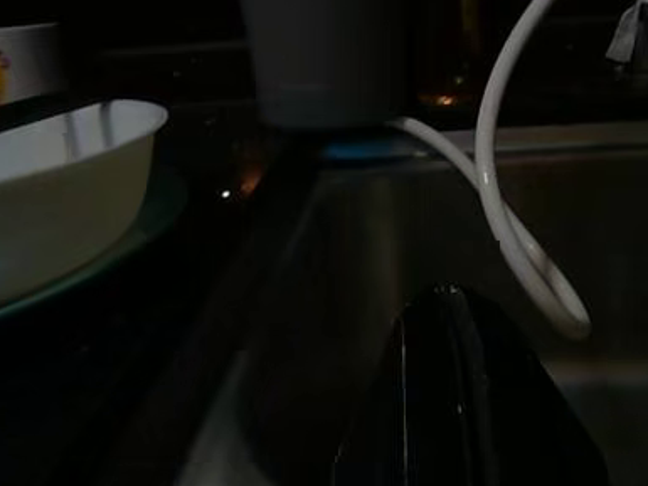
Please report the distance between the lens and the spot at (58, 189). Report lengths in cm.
About 20.8 centimetres from the camera.
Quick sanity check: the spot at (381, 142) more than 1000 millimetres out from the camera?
No.
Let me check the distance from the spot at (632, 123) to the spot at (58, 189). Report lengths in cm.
Roughly 41.0 centimetres in a straight line.
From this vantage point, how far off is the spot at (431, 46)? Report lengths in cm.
Somewhere near 48.9 centimetres.
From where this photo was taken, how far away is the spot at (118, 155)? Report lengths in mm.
Its depth is about 224 millimetres.
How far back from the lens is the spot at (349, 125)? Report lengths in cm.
About 46.3 centimetres.
